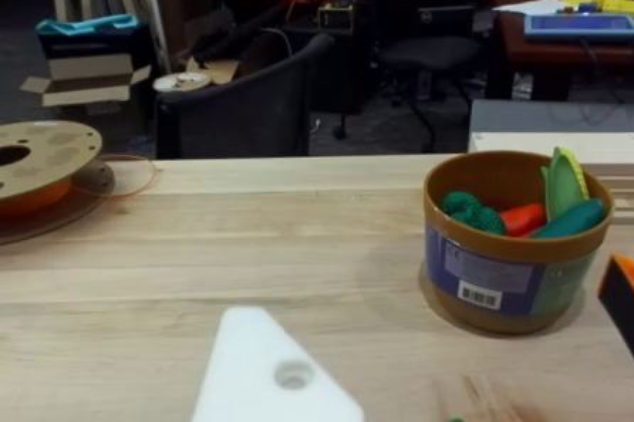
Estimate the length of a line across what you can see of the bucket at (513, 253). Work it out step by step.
Real span: about 12.0 cm
Edge pixels: (426, 239), (599, 247)
Span in the image = sqrt((599 - 426)^2 + (247 - 239)^2) = 173 px
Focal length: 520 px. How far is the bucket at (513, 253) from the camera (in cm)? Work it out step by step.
Depth = focal length * real span / span in the image = 520 * 12.0 / 173 = 36.1 cm
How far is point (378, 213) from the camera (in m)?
0.549
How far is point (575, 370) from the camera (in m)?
0.376
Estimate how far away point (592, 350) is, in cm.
39.1
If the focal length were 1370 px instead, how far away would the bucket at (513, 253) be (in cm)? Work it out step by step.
Depth = focal length * real span / span in the image = 1370 * 12.0 / 173 = 95.0 cm
